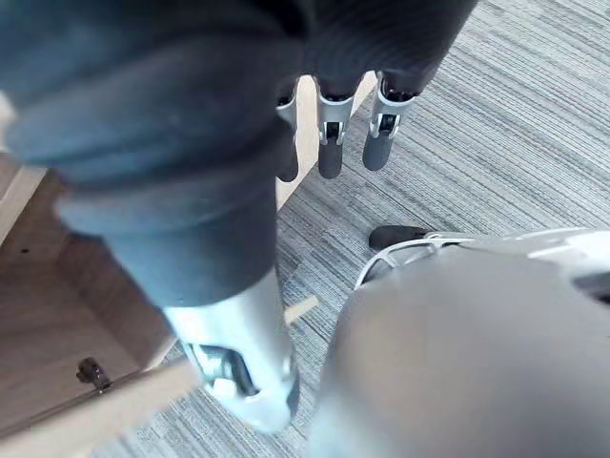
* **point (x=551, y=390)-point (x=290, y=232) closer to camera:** Point (x=551, y=390)
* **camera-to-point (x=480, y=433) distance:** 0.095 m
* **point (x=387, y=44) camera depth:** 0.063 m
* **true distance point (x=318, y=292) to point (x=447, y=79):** 0.504 m
